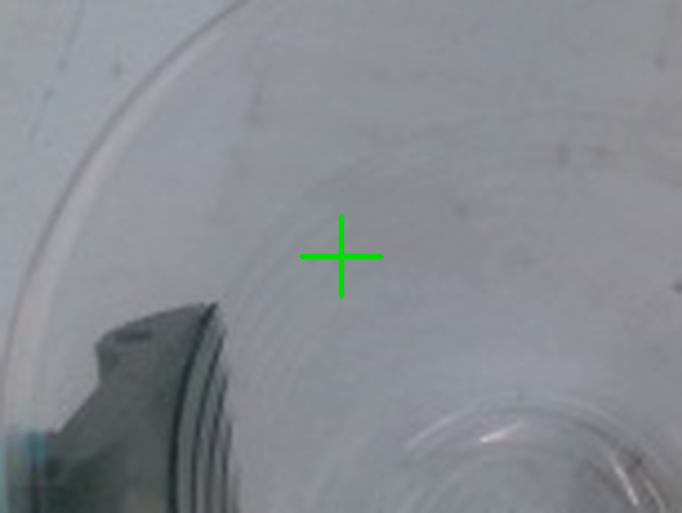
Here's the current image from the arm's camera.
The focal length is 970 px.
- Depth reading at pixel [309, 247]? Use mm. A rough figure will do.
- 166 millimetres.
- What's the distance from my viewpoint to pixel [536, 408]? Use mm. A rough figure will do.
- 148 millimetres.
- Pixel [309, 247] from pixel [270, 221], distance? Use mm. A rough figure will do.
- 9 millimetres.
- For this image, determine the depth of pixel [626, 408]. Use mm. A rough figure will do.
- 146 millimetres.
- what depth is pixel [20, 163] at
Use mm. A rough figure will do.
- 183 millimetres.
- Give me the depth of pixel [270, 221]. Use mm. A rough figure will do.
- 169 millimetres.
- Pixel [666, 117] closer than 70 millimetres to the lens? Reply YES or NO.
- NO.
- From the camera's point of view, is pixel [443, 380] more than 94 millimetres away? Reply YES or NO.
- YES.
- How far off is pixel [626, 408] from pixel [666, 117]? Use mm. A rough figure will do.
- 53 millimetres.
